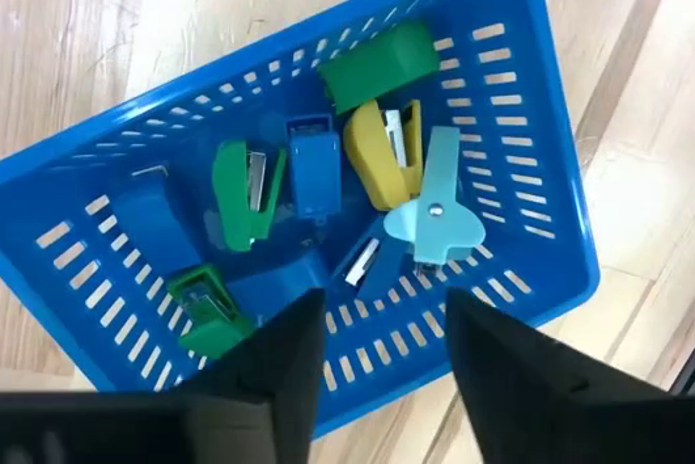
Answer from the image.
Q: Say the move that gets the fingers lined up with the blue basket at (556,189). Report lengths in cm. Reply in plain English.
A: Translate 5.4 cm to the right and 2.3 cm up.
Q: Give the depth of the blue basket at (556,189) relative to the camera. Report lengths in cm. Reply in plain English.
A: It's 13.1 cm away.
